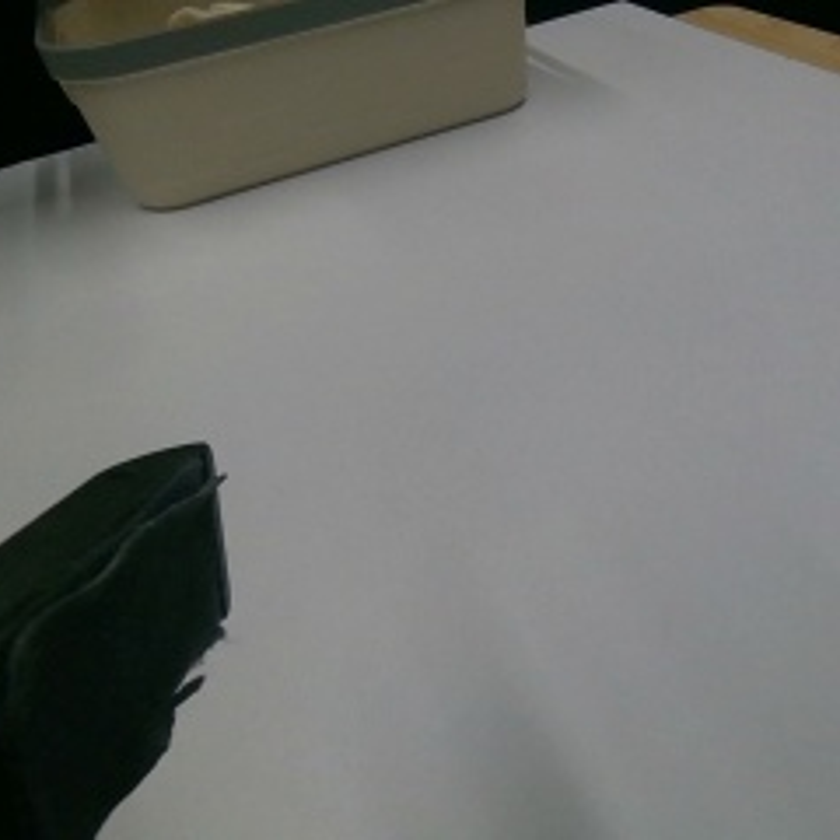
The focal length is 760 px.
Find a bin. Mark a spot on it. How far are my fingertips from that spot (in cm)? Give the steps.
Where the fingertips would meet: at (580, 464), depth ~ 11.2 cm
Bin: at (288, 89), depth ~ 40.0 cm
Ahead = object depth - fingertip depth = 40.0 - 11.2 = 28.8 cm
Right of the fingertips ~ -13.1 cm
Down from the fingertips ~ -18.1 cm
Distance = sqrt(ahead**2 + right**2 + down**2) = sqrt(28.8**2 + (-13.1)**2 + (-18.1)**2) = 36.5 cm
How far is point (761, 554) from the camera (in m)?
0.212
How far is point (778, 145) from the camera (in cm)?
39.8
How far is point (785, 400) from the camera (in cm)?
25.7
